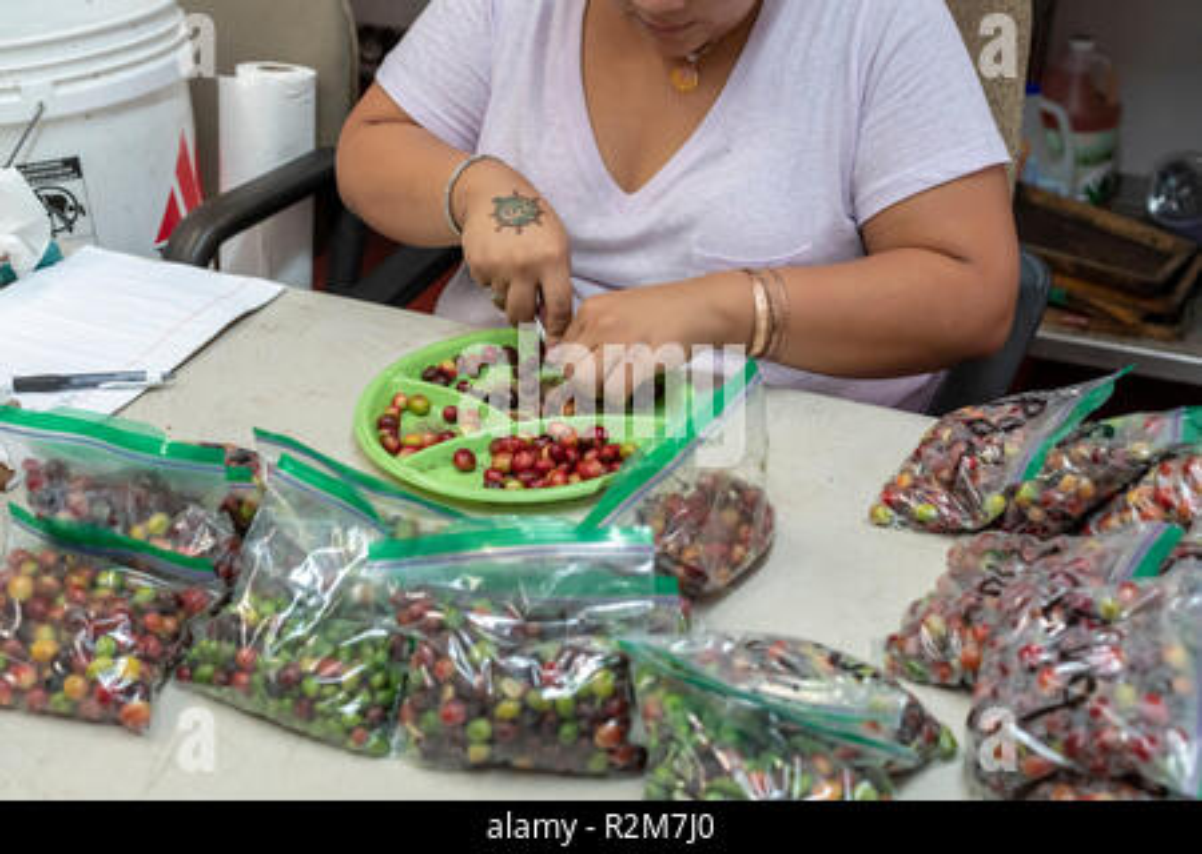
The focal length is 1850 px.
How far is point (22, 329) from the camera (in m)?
1.432
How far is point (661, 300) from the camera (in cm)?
135.1
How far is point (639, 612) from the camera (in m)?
1.080
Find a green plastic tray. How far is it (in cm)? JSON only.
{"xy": [479, 441], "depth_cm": 131.3}
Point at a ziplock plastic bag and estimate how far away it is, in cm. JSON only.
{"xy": [810, 695], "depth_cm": 103.6}
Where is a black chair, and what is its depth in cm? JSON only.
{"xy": [436, 262], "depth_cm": 169.9}
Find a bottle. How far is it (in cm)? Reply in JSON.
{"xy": [1083, 124], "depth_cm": 245.9}
